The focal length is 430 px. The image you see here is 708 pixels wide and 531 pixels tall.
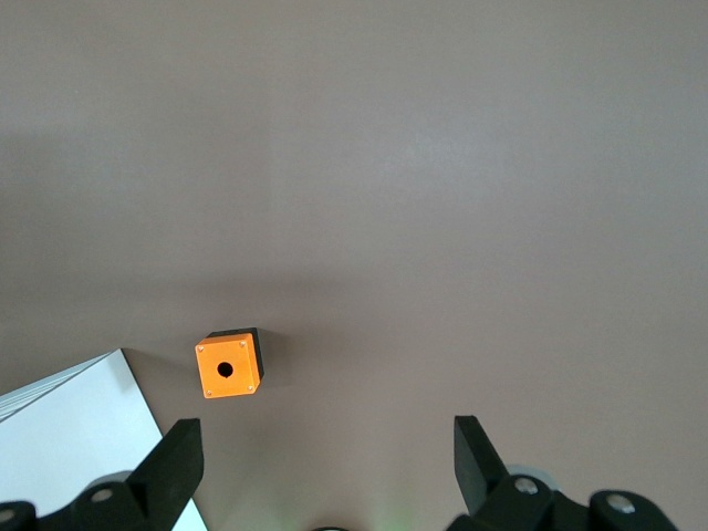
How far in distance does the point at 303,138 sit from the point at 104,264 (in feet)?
1.136

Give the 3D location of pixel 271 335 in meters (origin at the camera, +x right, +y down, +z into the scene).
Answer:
(-0.127, 0.102, 0.639)

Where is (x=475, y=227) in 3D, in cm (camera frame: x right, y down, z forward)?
(16.9, -5.7, 61.2)

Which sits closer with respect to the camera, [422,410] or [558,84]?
[558,84]

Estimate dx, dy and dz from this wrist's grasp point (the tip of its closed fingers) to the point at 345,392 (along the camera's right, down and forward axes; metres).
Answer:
(-0.006, 0.130, 0.487)

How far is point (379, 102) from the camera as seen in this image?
1.930 ft

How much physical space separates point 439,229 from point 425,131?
138 mm

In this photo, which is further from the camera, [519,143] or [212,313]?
[212,313]

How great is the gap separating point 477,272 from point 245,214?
345mm

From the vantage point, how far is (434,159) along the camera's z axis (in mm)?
599

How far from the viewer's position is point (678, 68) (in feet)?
1.891

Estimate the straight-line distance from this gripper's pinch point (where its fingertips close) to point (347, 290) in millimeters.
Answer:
464

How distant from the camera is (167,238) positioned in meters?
0.619

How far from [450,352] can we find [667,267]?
338 millimetres

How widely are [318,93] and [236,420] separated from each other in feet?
1.642

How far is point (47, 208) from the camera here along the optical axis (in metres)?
0.614

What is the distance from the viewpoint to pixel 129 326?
2.094 ft

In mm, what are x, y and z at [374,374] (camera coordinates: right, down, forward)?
(27, 162, 646)

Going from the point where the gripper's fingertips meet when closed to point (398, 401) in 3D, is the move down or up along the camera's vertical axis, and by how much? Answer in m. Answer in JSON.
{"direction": "down", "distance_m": 0.144}

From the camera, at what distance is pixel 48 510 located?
42.8 centimetres

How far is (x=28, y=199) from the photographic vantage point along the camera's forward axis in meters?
0.612

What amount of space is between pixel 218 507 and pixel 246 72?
2.181ft

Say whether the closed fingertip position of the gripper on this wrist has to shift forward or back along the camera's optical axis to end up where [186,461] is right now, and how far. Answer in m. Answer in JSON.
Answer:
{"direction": "back", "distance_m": 0.028}

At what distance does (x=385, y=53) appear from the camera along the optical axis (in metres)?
0.578
